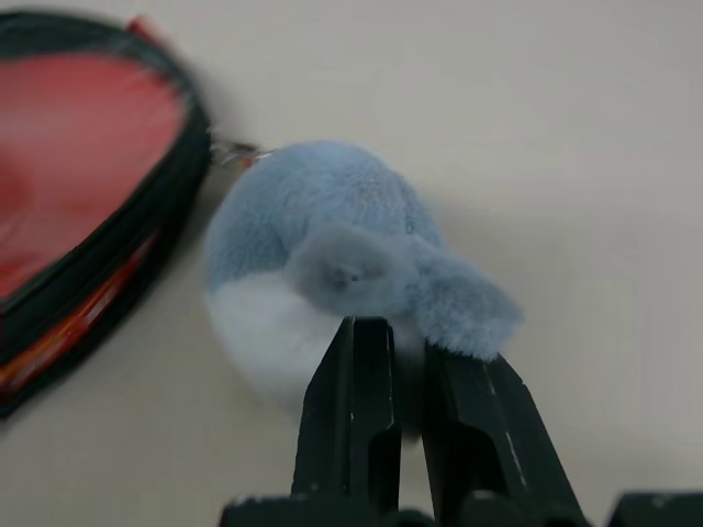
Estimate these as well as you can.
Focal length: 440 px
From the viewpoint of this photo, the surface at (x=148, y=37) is 18.5 cm away.
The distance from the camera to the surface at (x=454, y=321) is 6.9 cm.
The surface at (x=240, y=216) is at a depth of 10.6 cm.
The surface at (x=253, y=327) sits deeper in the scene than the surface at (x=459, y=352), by 3.4 cm.
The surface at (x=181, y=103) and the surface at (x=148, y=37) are 4.8 cm apart.
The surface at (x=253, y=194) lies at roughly 10.7 cm from the camera.
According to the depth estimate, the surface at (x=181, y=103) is 16.3 cm from the camera.
